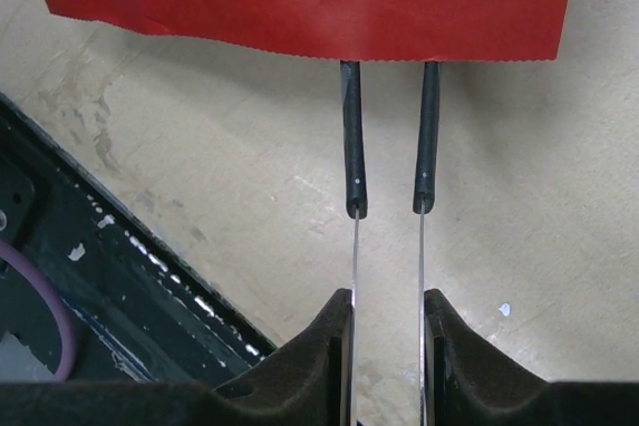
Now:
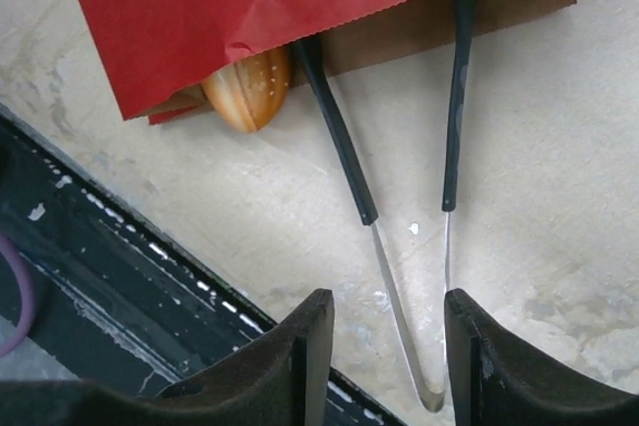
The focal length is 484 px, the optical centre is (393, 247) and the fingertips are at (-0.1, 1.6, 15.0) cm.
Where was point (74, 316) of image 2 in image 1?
[111, 368]
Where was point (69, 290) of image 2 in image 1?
[107, 339]
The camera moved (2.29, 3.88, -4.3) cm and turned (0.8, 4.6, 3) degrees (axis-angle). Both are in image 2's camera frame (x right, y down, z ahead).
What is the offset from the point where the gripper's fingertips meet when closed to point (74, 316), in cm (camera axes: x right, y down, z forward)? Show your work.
In image 1: (111, 368)
Lens distortion: small
Without the rotation = (111, 368) rotated by (-0.8, -4.6, -3) degrees = (62, 398)
Disparity in y = 398 − 316 = 82 px
Pixels from centre = 398 − 247 = 151 px
Depth = (focal length × move down − pixels from centre × move ahead) ÷ disparity = (484 × 3.88 − 151 × (-4.3)) ÷ 82 = (1877.92 − (-649.3)) ÷ 82 = 2527.22 ÷ 82 = 30.8 cm
Right of the camera ≈ -20.6 cm
Down from the camera ≈ 4.5 cm
Offset = (right, down, depth) − fingertips = (-20.6, 4.5, 30.8) − (-0.1, 1.6, 15.0) = (-20.5, 2.9, 15.8) cm
Is that point where the fingertips would close? no
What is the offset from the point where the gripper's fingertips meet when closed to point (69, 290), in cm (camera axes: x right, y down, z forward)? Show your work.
In image 1: (107, 339)
Lens distortion: small
Without the rotation = (107, 339) rotated by (-0.8, -4.6, -3) degrees = (57, 368)
Disparity in y = 368 − 290 = 78 px
Pixels from centre = 368 − 247 = 121 px
Depth = (focal length × move down − pixels from centre × move ahead) ÷ disparity = (484 × 3.88 − 121 × (-4.3)) ÷ 78 = (1877.92 − (-520.3)) ÷ 78 = 2398.22 ÷ 78 = 30.7 cm
Right of the camera ≈ -20.8 cm
Down from the camera ≈ 2.8 cm
Offset = (right, down, depth) − fingertips = (-20.8, 2.8, 30.7) − (-0.1, 1.6, 15.0) = (-20.7, 1.2, 15.7) cm
Is that point where the fingertips would close? no
